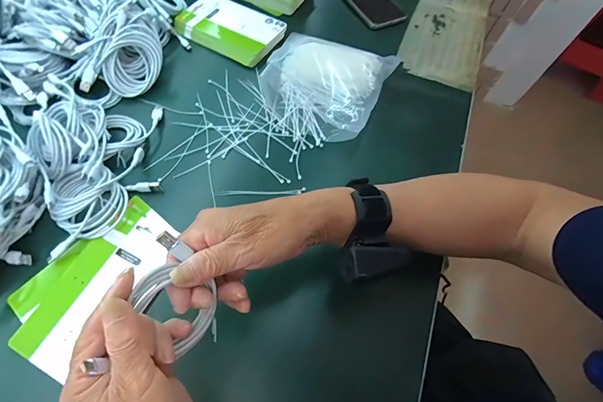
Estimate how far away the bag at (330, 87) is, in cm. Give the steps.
Opposite edges: (258, 76), (376, 103)
True size ~ 18.9 cm
Apparent size = sqrt((376 - 258)**2 + (103 - 76)**2) = 121 px
Focal length ~ 320 px
Depth = focal length * true size / apparent size = 320 * 18.9 / 121 = 50.0 cm
